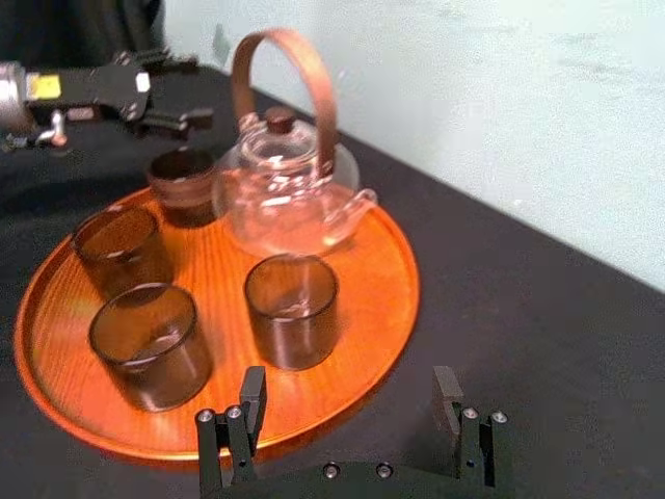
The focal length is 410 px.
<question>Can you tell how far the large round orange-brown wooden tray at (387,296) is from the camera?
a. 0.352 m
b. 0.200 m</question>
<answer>a.</answer>
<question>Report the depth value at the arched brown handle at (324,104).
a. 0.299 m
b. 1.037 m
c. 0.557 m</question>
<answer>a.</answer>
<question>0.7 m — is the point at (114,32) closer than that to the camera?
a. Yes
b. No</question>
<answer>b.</answer>
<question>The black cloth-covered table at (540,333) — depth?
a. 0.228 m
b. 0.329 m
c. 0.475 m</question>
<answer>b.</answer>
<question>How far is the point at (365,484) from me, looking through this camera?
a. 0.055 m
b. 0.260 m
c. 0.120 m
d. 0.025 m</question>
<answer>c.</answer>
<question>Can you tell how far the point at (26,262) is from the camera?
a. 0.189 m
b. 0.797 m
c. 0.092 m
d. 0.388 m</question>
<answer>d.</answer>
